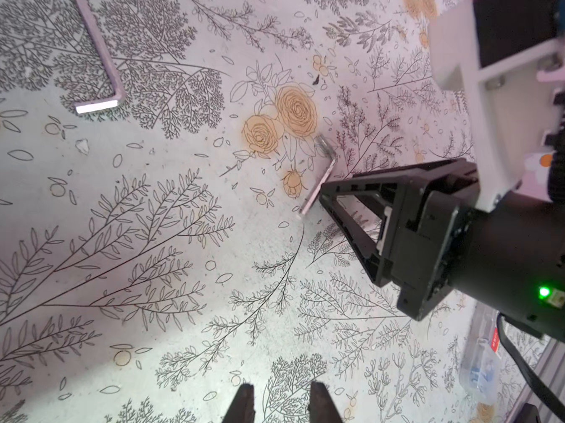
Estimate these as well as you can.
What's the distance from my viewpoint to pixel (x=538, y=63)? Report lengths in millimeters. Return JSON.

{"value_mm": 120}

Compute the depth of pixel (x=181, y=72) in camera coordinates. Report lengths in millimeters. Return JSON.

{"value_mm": 184}

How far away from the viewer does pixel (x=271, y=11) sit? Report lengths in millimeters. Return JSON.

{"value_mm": 232}

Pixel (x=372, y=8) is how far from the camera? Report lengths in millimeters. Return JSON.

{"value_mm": 307}

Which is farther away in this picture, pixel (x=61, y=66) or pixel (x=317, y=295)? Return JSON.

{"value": "pixel (x=317, y=295)"}

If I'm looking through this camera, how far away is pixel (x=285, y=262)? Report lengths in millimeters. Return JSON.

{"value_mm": 197}

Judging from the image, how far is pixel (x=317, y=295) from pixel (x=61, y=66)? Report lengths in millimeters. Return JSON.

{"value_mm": 196}

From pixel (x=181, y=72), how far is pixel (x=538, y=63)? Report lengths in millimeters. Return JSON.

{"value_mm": 181}

